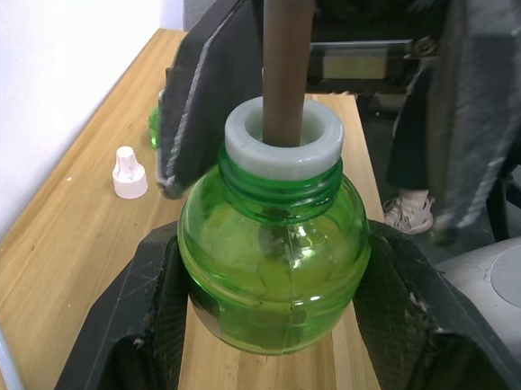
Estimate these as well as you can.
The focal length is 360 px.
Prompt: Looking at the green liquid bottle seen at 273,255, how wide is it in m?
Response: About 0.041 metres

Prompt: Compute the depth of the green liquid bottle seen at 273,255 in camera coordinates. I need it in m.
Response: About 0.068 metres

